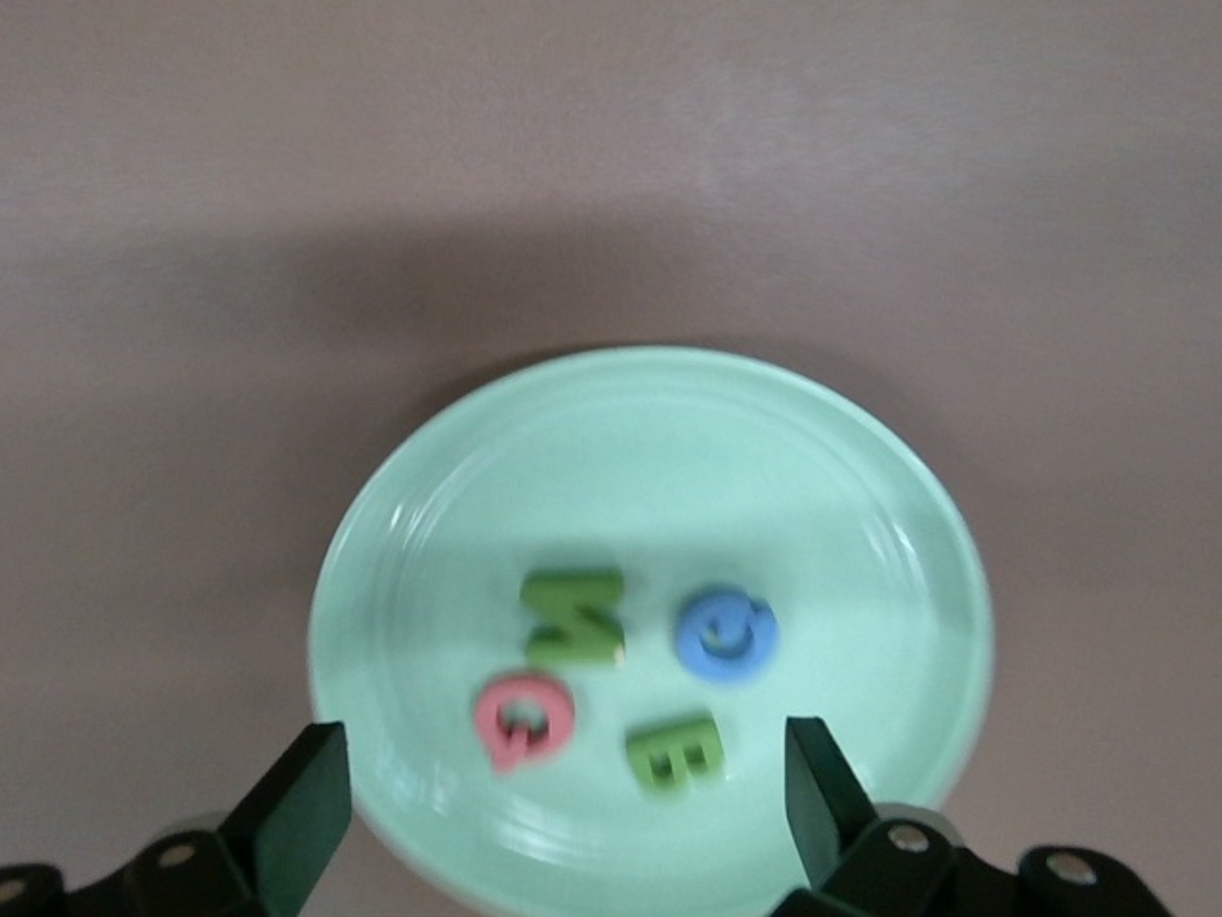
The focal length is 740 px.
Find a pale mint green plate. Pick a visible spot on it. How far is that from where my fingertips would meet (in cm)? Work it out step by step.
Where the fingertips would meet: at (566, 730), depth ≈ 16.4 cm
Pale mint green plate: at (650, 438), depth ≈ 21.5 cm
Ahead = object depth - fingertip depth = 21.5 - 16.4 = 5.1 cm
Right of the fingertips ≈ 2.1 cm
Down from the fingertips ≈ -6.6 cm
Total distance = √(ahead² + right² + down²) = √(5.1² + 2.1² + (-6.6)²) = 8.6 cm
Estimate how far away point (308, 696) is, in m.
0.245
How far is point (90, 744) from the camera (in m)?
0.250
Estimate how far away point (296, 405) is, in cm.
21.6
